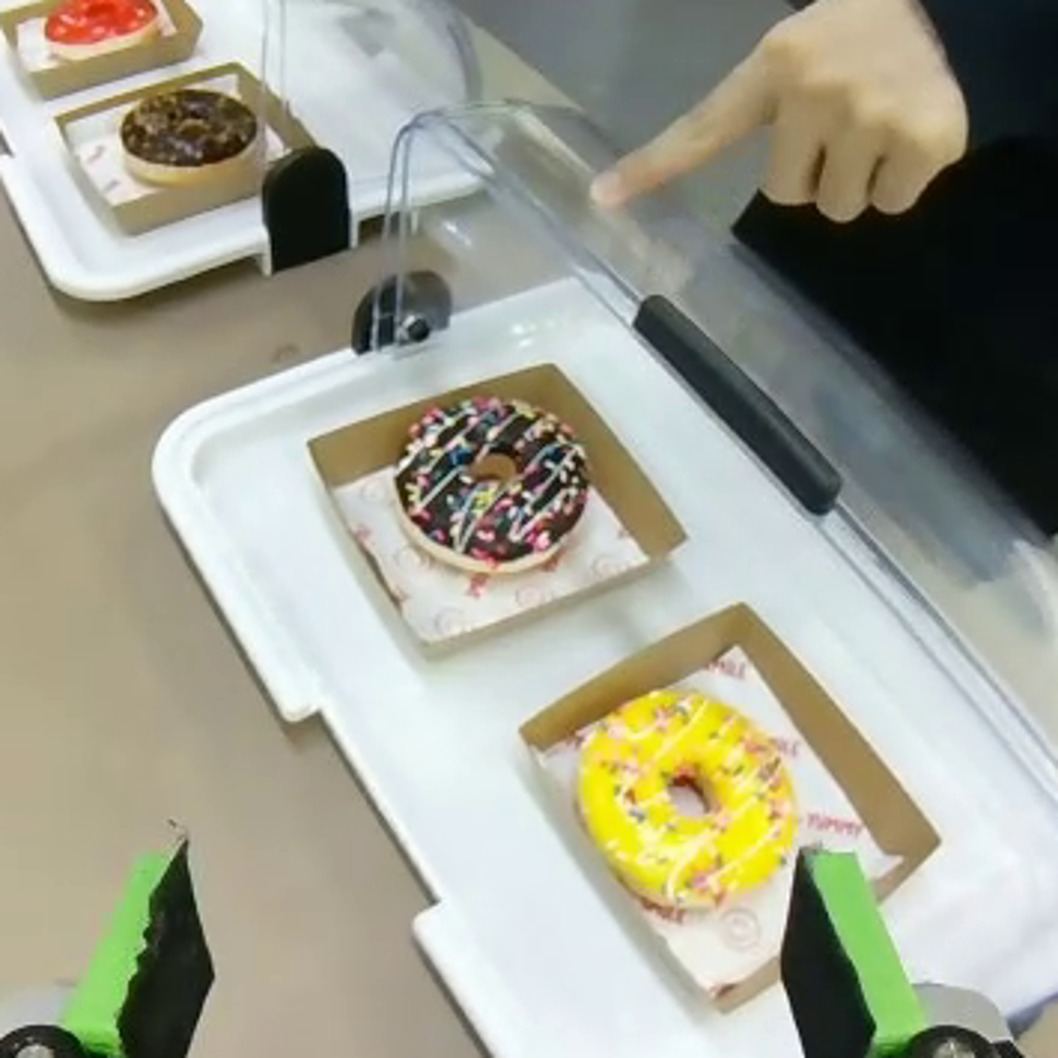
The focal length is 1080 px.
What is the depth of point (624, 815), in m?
0.417
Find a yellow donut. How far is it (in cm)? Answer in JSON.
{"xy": [680, 859], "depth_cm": 40.8}
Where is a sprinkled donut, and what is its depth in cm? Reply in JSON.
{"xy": [493, 472], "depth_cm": 51.4}
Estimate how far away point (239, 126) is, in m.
0.669
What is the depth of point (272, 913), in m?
0.418
